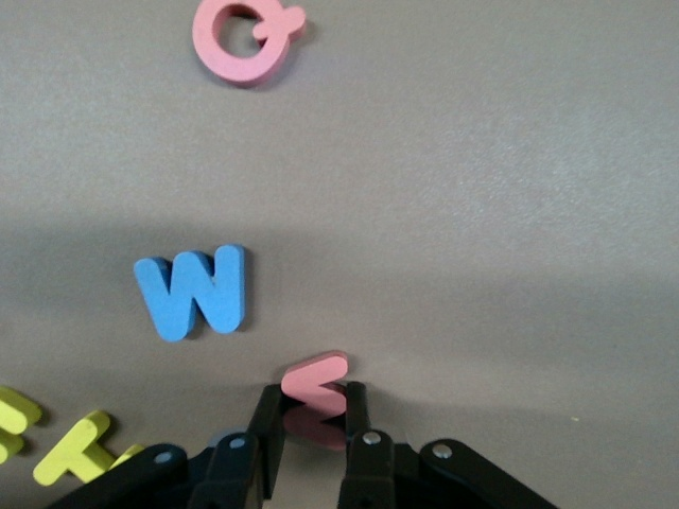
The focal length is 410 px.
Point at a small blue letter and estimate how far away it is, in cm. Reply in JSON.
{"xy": [218, 292], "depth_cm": 14.7}
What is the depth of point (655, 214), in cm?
15.2
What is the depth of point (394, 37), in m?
0.147
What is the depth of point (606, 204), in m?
0.152
